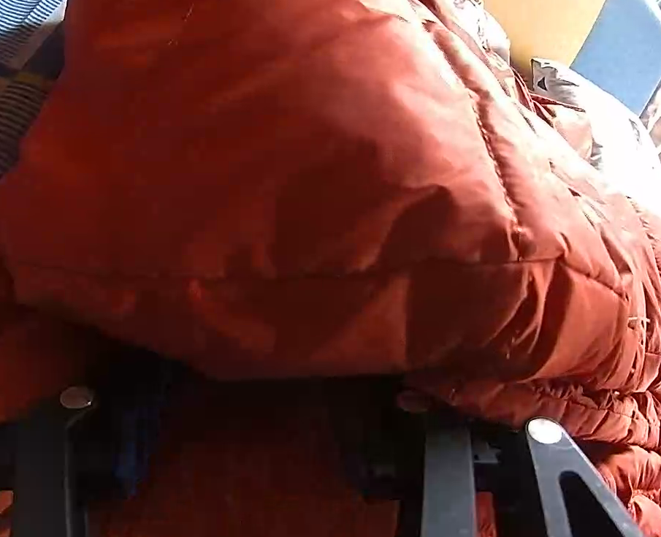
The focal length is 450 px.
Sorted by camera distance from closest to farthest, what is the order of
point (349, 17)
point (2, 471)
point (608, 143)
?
point (2, 471) < point (349, 17) < point (608, 143)

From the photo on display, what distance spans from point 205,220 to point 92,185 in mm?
24

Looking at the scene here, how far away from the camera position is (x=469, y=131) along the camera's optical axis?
0.08 metres

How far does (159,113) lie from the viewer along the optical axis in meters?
0.07

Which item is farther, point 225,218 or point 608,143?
point 608,143

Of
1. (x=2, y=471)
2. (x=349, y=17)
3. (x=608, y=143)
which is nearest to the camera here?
(x=2, y=471)

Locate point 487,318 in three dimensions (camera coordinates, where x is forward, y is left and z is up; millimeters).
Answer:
(70, -25, -8)

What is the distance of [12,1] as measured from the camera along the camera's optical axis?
5.71 inches

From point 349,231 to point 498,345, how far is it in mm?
32

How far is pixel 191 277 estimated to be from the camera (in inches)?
2.68

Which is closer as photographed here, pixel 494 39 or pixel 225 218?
pixel 225 218

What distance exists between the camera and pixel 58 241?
0.07m

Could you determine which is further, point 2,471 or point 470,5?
point 470,5

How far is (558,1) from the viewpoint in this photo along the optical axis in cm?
81.2

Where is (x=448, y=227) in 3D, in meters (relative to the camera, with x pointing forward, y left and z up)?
(0.067, -0.018, 0.006)

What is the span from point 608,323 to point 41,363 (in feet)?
0.40

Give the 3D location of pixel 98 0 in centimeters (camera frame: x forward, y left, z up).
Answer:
(8.2, 5.2, 6.3)

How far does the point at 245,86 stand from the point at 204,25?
0.02 metres

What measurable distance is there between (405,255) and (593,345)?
46 mm

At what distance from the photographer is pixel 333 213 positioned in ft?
0.22

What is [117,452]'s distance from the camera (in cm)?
6.7

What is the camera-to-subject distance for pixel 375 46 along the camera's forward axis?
0.08 m

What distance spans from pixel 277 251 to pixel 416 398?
41 millimetres
